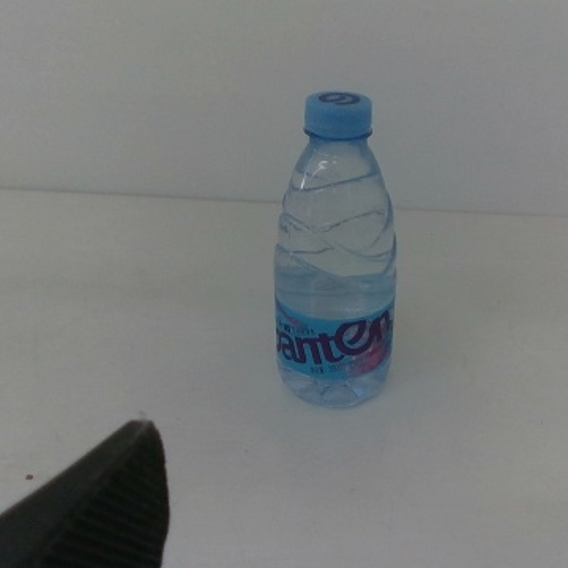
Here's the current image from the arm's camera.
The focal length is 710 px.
### How far is the bottle displaced sideways from the gripper fingers?
1.3 centimetres left.

### Approach-axis distance from fingertips to the bottle, please.
22.7 centimetres.

